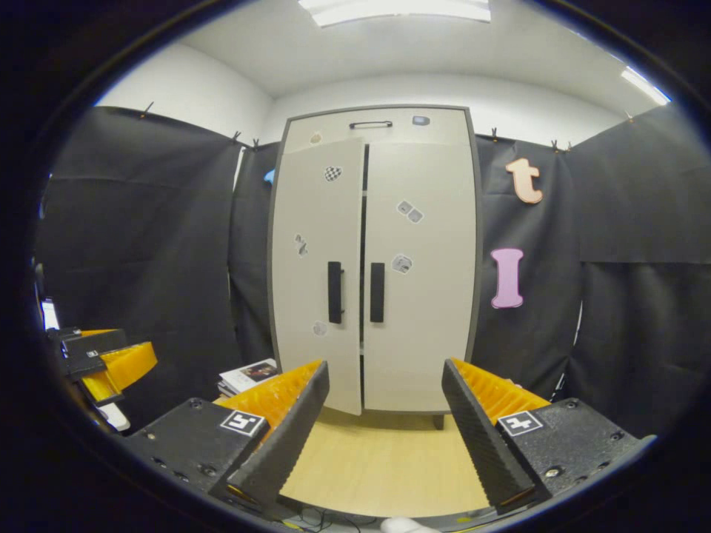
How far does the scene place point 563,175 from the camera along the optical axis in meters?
0.83

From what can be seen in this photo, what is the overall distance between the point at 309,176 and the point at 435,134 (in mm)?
352

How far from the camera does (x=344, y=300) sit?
54.1 cm

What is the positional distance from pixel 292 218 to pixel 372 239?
227 millimetres

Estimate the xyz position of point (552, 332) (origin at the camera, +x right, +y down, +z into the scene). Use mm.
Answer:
(1021, 391, 885)

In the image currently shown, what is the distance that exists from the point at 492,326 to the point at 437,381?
647mm

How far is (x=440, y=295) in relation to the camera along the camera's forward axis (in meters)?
0.51

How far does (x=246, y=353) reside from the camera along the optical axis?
120.0cm

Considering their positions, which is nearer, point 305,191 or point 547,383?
point 305,191

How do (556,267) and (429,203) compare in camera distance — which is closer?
(429,203)

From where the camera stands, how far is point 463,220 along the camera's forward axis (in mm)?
496

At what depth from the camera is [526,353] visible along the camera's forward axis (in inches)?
36.61

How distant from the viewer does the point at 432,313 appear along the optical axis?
20.28 inches

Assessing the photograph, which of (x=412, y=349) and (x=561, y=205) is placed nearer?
(x=412, y=349)

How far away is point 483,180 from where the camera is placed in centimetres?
98.5

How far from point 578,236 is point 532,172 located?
45.9cm

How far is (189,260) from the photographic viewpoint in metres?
0.96

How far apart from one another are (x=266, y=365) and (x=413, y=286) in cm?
71.7

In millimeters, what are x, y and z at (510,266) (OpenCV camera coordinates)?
(727, -6, 949)

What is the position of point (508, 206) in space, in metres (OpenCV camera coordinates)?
(0.731, -0.338, 0.947)

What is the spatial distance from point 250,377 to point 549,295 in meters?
1.40
